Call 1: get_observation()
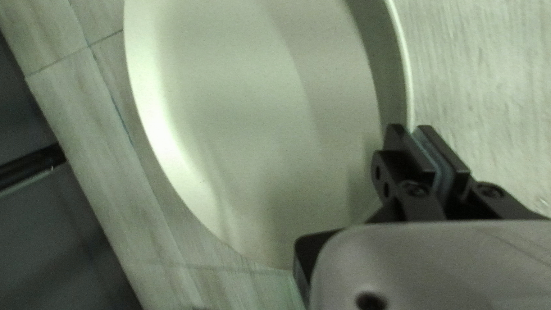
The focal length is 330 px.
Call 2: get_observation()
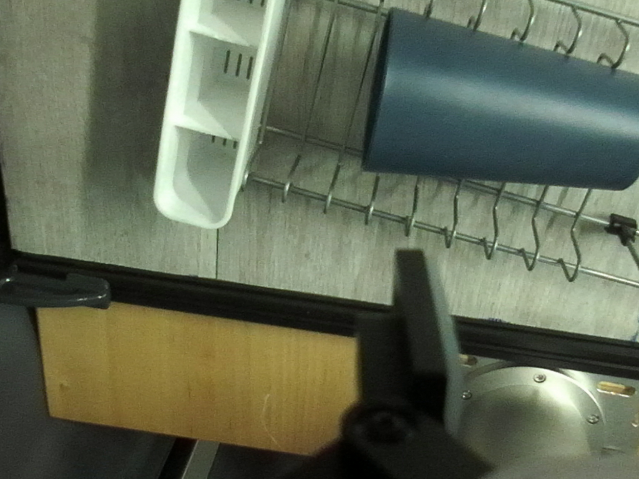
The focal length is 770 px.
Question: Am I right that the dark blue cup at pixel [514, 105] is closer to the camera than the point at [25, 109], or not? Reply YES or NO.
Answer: YES

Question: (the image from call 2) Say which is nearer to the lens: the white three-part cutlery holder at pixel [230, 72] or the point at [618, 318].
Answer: the white three-part cutlery holder at pixel [230, 72]

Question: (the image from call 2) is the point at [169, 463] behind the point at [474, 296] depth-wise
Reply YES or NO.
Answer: YES

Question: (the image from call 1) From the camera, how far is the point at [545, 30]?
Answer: about 0.205 meters

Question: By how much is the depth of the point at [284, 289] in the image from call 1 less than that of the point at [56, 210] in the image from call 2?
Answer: 0.163 meters

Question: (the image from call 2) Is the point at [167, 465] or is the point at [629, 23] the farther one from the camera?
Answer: the point at [167, 465]

